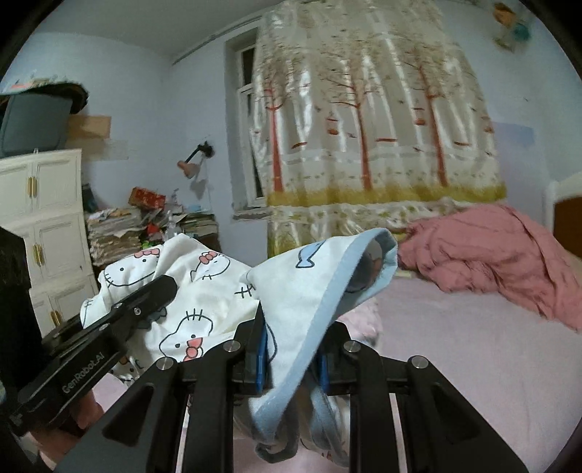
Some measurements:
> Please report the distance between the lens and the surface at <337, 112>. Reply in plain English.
111.2 centimetres from the camera.
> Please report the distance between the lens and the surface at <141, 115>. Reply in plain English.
134.6 centimetres from the camera.
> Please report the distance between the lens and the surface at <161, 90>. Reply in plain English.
146.8 centimetres from the camera.
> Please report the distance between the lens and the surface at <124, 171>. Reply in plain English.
130.0 centimetres from the camera.
